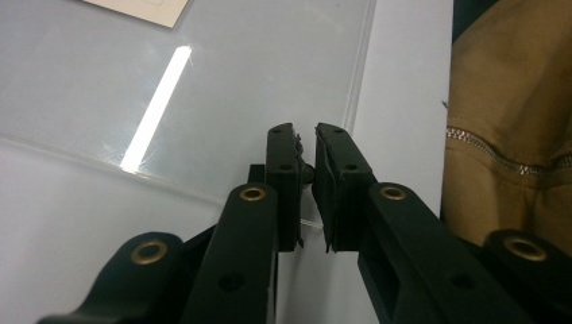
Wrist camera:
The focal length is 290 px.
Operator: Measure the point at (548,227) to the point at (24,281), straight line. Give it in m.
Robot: They're about 0.221 m apart.
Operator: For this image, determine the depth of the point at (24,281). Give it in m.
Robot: It's roughly 0.092 m from the lens.
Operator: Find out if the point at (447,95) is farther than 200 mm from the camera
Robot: No
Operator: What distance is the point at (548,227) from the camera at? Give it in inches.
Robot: Roughly 5.7 in.
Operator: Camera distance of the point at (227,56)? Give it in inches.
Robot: Roughly 5.2 in.
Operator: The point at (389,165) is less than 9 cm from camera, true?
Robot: No
